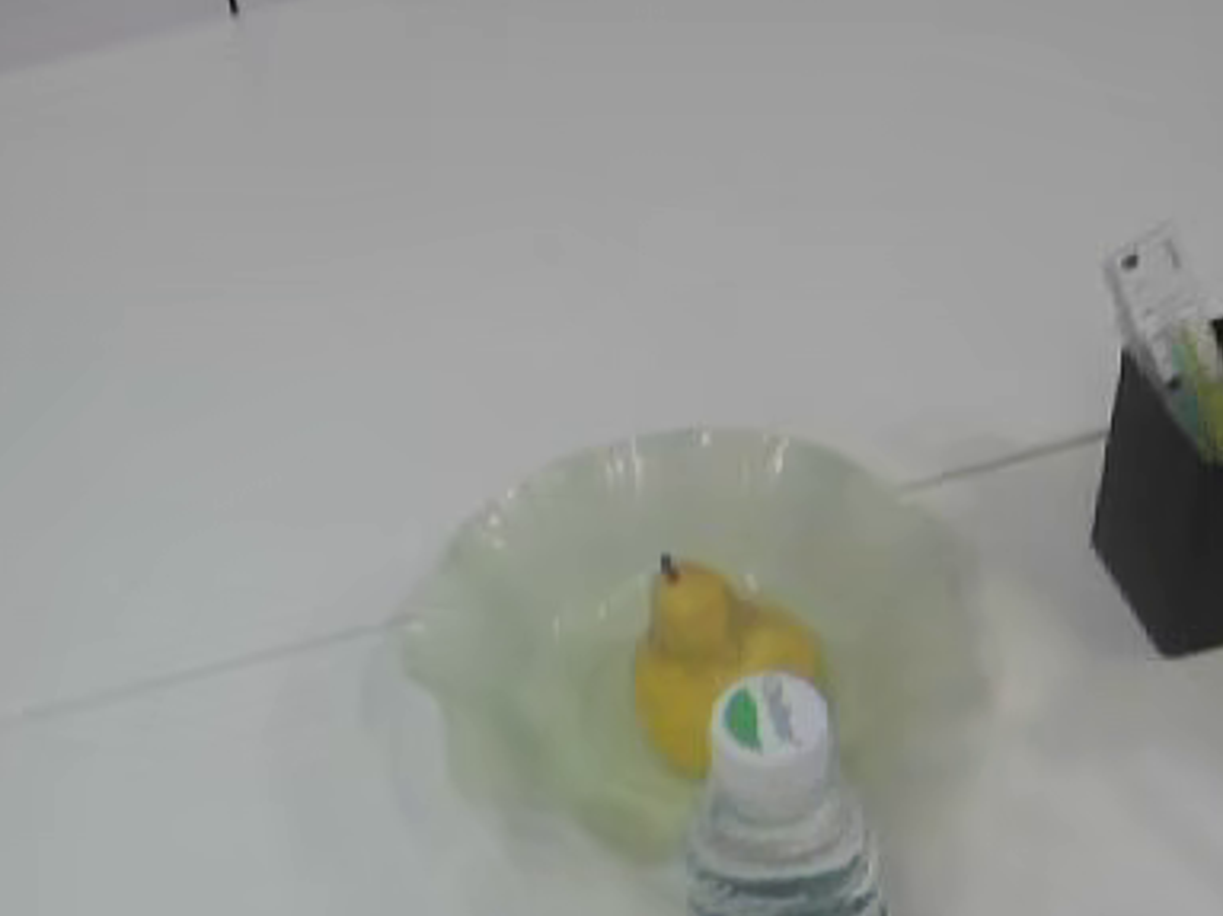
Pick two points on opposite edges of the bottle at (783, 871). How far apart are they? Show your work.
Actual size ≈ 5.2 cm
Edges: (690, 883), (874, 861)
Size in pixels = sqrt((874 - 690)^2 + (883 - 861)^2) = 185 px
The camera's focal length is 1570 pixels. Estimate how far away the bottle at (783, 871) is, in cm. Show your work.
Depth = focal length * actual size / size in pixels = 1570 * 5.2 / 185 = 44.1 cm
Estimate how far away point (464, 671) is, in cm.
62.8
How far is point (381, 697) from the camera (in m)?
0.675
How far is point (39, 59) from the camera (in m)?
1.093
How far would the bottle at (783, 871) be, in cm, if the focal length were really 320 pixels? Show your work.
Depth = focal length * actual size / size in pixels = 320 * 5.2 / 185 = 9.0 cm
